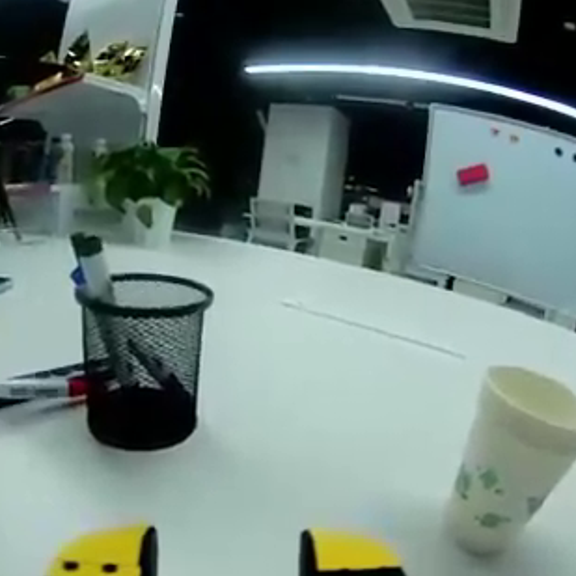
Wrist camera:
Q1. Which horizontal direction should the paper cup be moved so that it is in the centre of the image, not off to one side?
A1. Left.

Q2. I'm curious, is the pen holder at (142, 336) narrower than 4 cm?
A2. No.

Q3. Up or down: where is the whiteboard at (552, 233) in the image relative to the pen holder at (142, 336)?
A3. Up.

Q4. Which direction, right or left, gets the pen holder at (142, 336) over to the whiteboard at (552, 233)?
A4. Right.

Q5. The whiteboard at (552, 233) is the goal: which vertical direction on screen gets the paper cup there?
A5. Up.

